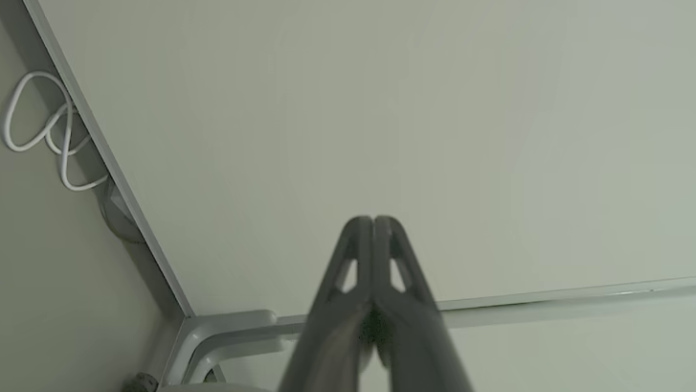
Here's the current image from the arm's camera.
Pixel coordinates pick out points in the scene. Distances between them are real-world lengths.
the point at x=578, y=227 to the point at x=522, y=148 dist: 0.20 m
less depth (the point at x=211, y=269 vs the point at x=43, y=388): The point at x=43, y=388
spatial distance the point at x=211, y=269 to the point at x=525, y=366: 0.68 m
